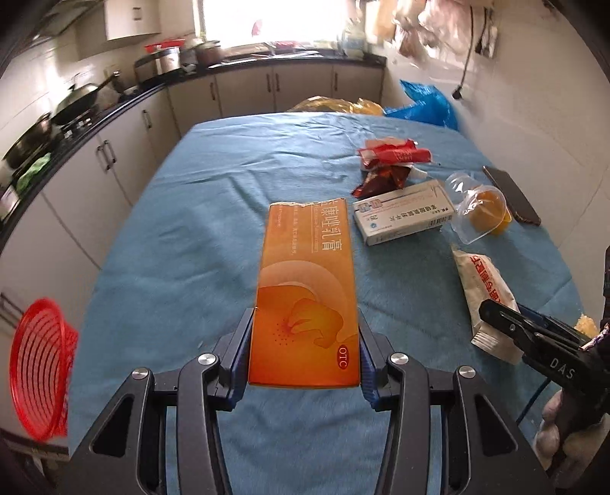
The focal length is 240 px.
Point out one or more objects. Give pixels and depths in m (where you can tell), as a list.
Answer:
- white medicine box (402,217): 0.223 m
- red mesh basket (38,365)
- orange medicine box (307,289): 0.102 m
- blue tablecloth (183,243): 0.230 m

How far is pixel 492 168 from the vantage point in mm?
359

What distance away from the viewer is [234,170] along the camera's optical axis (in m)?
0.320

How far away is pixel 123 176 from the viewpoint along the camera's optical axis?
852 millimetres

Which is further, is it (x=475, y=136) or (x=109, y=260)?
(x=475, y=136)

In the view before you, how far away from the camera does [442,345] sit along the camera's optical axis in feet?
0.531

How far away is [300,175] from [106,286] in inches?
11.19

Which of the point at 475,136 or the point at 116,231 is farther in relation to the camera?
the point at 116,231

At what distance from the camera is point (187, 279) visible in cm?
20.2

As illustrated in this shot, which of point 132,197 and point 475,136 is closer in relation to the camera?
point 475,136

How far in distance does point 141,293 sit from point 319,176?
0.259m

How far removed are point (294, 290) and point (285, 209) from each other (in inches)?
1.95

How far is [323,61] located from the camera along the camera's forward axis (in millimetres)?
1082

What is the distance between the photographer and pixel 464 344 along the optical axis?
0.160 meters

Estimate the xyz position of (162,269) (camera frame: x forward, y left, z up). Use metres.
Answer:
(0.208, 0.144, -0.016)

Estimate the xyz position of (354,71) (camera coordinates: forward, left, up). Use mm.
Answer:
(1128, -321, 1150)

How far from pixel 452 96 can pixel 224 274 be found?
910 millimetres

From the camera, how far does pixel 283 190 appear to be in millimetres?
285
